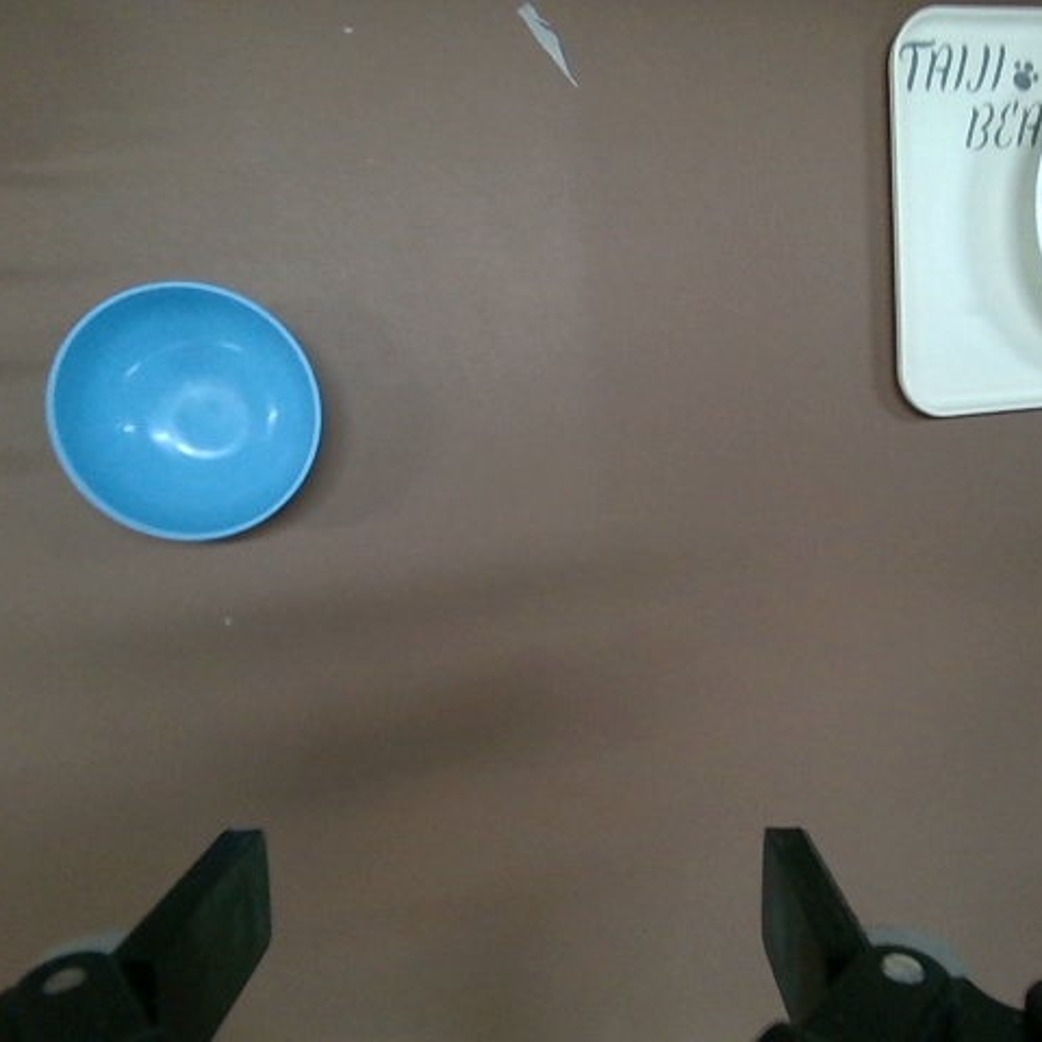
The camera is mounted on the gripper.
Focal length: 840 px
<question>how wide would u say the blue bowl seen at 185,413 is
Tell me briefly.</question>
<answer>Just about 13.6 cm.</answer>
<question>Camera-to-blue bowl seen at 185,413 range? Tell me briefly.</question>
<answer>It's 47.3 cm away.</answer>
